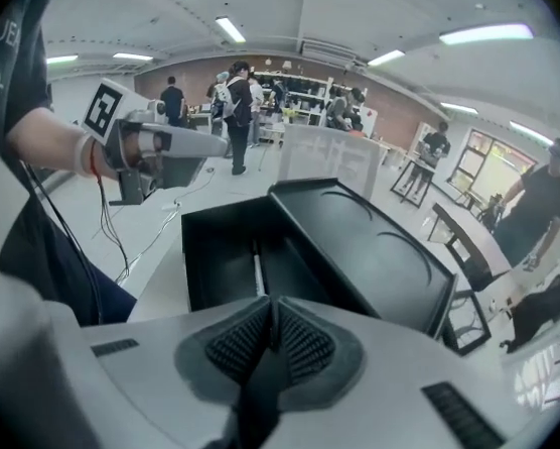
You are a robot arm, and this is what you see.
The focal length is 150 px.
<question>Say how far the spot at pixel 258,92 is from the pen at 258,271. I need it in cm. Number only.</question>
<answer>345.2</answer>
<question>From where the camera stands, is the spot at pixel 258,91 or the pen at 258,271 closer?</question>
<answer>pen at 258,271</answer>
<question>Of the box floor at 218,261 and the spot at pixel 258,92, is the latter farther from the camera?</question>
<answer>Yep.</answer>
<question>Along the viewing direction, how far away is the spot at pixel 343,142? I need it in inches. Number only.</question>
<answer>23.9</answer>
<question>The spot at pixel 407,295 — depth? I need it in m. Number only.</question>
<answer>0.110</answer>
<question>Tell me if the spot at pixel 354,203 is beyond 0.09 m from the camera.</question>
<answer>Yep.</answer>
